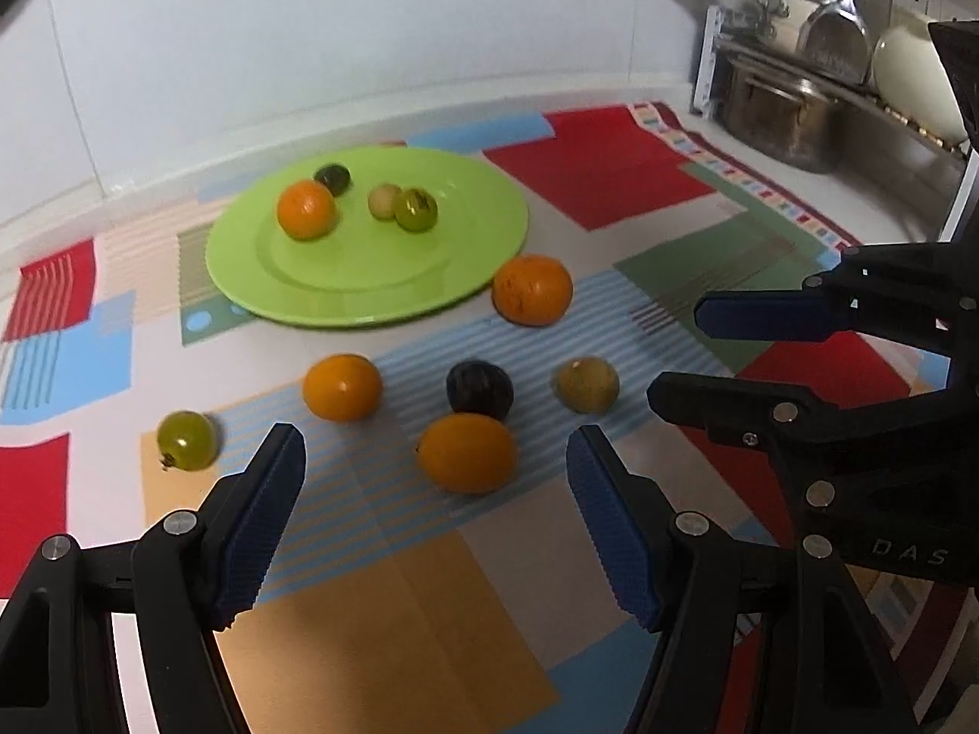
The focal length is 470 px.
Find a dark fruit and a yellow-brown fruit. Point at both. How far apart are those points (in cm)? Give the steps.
Dark fruit: at (480, 388), depth ≈ 18.9 cm
Yellow-brown fruit: at (586, 384), depth ≈ 19.2 cm
Offset in the image plane ≈ 4.7 cm
Depth offset = 19.2 - 18.9 = 0.3 cm
Total distance = √(offset in the image plane² + depth offset²) = √(4.7² + 0.3²) = 4.7 cm
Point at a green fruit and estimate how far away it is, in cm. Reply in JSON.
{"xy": [186, 440], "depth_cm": 17.4}
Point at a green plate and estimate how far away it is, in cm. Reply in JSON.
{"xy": [480, 259], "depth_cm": 27.1}
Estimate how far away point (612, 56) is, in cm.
46.8
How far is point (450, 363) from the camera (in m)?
0.231
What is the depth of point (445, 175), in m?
0.356
